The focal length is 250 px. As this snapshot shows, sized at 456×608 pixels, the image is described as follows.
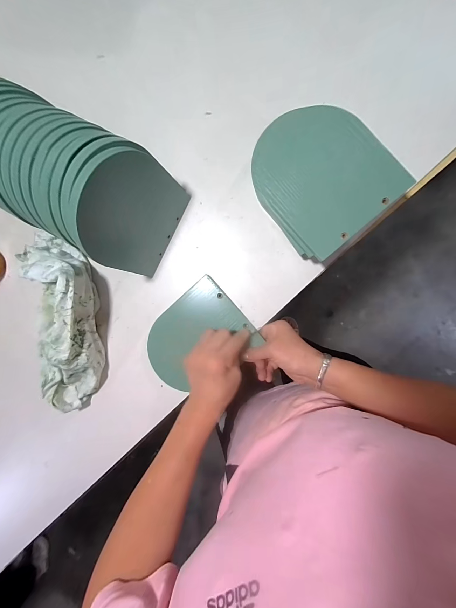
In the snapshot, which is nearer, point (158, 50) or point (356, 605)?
point (356, 605)

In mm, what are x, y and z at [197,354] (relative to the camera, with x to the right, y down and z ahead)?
(-42, 70, 339)

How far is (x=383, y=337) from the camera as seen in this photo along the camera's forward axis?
47.96 inches

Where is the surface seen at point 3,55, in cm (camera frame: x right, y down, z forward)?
(-34.8, -38.5, 38.3)

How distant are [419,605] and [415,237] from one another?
51.17 inches

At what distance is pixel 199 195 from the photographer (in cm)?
40.1

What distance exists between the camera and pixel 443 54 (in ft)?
1.147

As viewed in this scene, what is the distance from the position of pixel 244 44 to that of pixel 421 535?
61.0 cm

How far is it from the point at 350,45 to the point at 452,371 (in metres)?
1.353

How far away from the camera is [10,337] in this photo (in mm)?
469

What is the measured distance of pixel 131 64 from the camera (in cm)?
39.9

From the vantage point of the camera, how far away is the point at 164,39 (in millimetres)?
406

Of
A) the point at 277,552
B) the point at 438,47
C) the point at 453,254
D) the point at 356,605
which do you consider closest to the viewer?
the point at 356,605

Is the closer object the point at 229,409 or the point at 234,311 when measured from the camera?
the point at 234,311

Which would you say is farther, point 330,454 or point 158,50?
point 158,50

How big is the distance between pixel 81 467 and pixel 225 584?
0.488 metres

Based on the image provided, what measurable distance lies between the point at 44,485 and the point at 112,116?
721mm

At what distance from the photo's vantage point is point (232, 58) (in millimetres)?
395

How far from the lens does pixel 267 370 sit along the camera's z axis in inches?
15.21

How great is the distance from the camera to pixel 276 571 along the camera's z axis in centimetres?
17.3

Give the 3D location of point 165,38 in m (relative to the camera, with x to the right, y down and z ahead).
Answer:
(-0.102, -0.434, 0.405)

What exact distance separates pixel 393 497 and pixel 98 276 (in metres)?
0.461

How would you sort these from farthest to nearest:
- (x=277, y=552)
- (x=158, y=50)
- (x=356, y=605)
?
(x=158, y=50)
(x=277, y=552)
(x=356, y=605)
